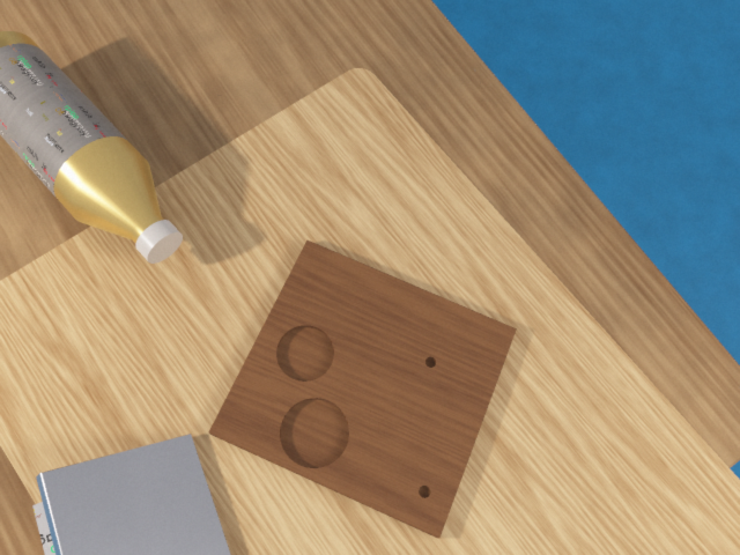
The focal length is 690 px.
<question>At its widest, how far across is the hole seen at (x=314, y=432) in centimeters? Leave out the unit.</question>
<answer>4.7</answer>
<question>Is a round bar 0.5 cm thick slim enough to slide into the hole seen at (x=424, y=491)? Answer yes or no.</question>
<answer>Yes.</answer>
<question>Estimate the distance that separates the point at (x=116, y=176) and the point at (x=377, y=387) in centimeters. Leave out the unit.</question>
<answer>23.2</answer>
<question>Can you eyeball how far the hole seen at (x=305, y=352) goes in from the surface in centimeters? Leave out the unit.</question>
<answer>0.6</answer>
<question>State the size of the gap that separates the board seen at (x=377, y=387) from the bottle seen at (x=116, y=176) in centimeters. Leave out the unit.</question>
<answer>7.9</answer>
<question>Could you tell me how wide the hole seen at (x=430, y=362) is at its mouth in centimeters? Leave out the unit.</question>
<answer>0.8</answer>
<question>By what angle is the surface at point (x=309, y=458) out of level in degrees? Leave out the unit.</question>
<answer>0</answer>
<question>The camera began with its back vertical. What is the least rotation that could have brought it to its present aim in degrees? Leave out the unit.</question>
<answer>69</answer>
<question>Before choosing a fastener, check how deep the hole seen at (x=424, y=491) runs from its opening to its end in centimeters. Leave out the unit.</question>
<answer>0.4</answer>
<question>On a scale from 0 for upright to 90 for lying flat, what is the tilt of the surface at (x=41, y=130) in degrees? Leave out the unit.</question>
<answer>70</answer>
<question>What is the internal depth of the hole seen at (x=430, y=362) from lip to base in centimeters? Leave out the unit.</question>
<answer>0.5</answer>
